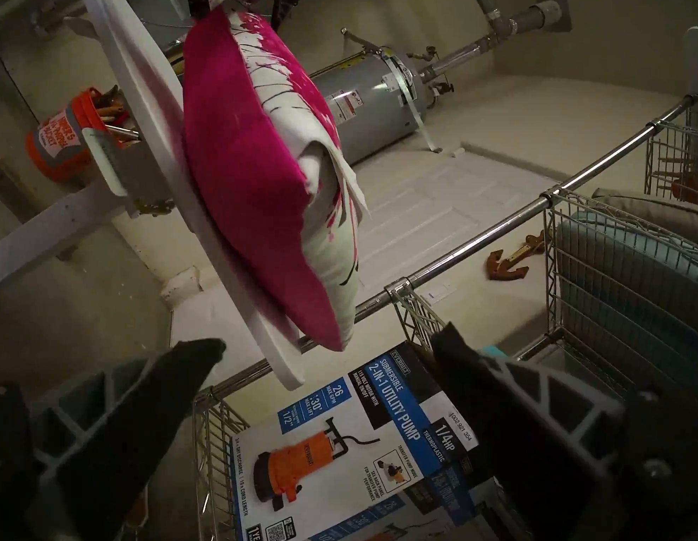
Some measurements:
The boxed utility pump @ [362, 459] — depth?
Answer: About 1.4 feet.
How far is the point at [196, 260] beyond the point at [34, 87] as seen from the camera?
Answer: About 2.4 feet.
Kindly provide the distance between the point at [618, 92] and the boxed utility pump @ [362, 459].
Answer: About 8.6 feet.
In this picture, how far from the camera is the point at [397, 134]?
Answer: About 7.6 feet.
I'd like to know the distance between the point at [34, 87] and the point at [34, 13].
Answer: About 1.2 feet.
